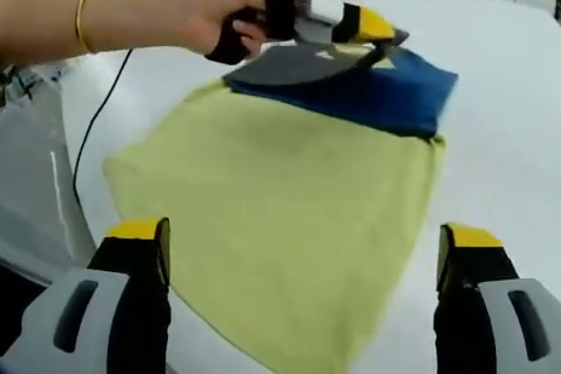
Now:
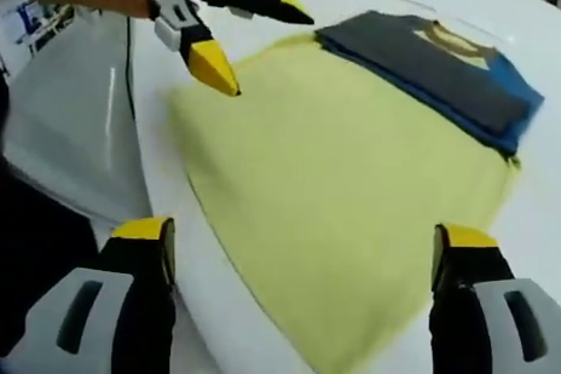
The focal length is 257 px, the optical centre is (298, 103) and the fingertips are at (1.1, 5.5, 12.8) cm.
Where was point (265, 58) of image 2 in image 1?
[180, 114]
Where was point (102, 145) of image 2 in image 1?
[59, 229]
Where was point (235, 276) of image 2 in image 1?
[195, 317]
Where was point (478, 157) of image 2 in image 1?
[398, 149]
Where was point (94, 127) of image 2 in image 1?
[49, 209]
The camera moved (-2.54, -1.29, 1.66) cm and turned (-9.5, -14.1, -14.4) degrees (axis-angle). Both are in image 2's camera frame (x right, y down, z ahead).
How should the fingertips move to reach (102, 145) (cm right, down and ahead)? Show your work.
Same point in image 1: (59, 229)
Lens distortion: too large to triangulate
Estimated depth ≈ 21.8 cm
Right of the camera ≈ -21.4 cm
Down from the camera ≈ 4.6 cm
Offset = (right, down, depth) − fingertips = (-21.4, 4.6, 21.8) − (1.1, 5.5, 12.8) = (-22.5, -0.9, 9.0) cm
If I closed now, would that point be between the fingertips? no
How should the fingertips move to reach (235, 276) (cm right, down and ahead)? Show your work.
Same point in image 1: (195, 317)
Lens distortion: too large to triangulate
Estimated depth ≈ 15.5 cm
Right of the camera ≈ -4.7 cm
Down from the camera ≈ 12.8 cm
Offset = (right, down, depth) − fingertips = (-4.7, 12.8, 15.5) − (1.1, 5.5, 12.8) = (-5.8, 7.3, 2.7) cm
If I closed now, would that point be between the fingertips? no
